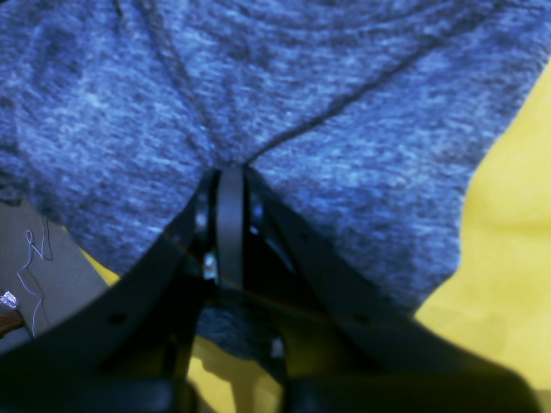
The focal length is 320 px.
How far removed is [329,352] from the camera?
0.062m

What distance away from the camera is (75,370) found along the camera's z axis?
0.148 feet

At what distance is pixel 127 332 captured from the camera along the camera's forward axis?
0.053m

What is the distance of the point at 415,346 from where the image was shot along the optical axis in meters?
0.054

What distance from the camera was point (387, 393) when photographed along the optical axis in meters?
0.039

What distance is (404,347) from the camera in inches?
2.13

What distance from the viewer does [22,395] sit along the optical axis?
0.036 metres

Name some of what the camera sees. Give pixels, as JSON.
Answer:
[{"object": "shirt", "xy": [256, 103]}]
